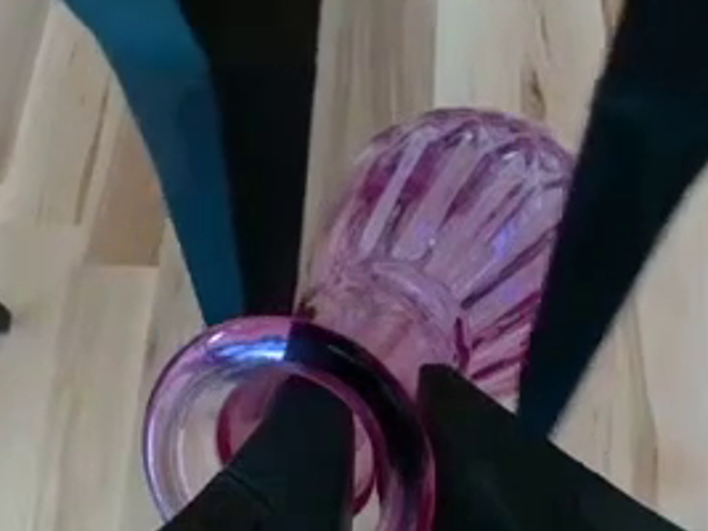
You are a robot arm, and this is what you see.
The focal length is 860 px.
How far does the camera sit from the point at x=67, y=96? about 46 cm
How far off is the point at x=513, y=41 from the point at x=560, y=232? about 38 cm
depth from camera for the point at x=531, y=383 about 11 cm
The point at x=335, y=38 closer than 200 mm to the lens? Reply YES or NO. NO
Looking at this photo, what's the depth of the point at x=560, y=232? about 10 cm
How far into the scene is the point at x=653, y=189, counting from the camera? about 10 cm
